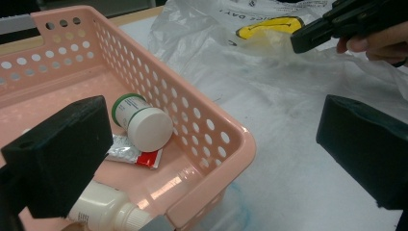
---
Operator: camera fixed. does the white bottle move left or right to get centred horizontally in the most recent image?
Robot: right
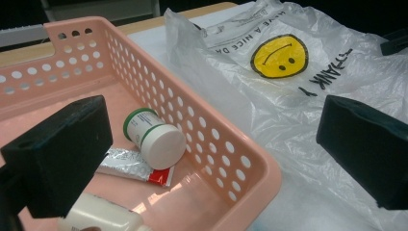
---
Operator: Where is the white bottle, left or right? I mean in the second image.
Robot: left
